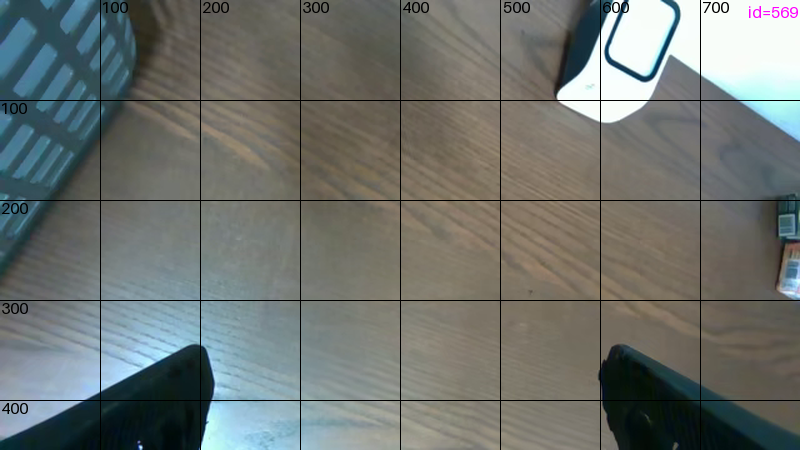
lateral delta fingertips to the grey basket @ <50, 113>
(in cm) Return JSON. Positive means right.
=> {"right_cm": -18.8}
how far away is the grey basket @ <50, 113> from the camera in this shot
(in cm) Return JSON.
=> {"value_cm": 21.5}
